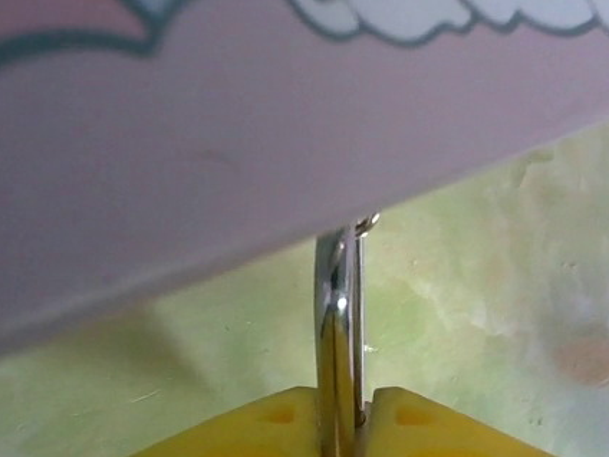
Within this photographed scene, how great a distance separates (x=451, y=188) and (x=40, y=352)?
110 mm

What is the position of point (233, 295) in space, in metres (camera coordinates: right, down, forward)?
(-0.014, 0.013, 0.113)

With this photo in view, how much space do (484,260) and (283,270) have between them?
72mm

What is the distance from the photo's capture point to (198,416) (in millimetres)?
106

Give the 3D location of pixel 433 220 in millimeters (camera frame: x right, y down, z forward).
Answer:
(35, -2, 151)

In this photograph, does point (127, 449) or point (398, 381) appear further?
point (398, 381)

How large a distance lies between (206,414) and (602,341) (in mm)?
163

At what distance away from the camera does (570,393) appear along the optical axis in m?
0.189

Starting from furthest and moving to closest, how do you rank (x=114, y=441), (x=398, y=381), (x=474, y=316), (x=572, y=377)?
(x=572, y=377)
(x=474, y=316)
(x=398, y=381)
(x=114, y=441)

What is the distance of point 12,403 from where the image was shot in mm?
88

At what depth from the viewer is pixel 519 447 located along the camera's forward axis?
0.070m

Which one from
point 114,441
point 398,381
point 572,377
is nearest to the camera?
point 114,441

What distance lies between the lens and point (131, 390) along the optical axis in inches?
3.90

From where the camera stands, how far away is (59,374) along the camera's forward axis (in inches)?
3.64

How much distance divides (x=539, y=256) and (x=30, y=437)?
0.153 m

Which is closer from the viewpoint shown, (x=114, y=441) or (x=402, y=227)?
(x=114, y=441)

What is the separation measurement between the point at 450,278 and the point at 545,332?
5.2cm

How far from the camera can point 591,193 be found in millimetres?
210

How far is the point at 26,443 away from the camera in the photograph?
0.089 m

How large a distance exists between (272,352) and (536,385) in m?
0.102

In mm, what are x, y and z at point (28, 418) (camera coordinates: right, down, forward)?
(-42, 29, 89)

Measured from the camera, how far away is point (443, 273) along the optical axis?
0.152 metres

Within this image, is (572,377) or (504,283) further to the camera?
(572,377)
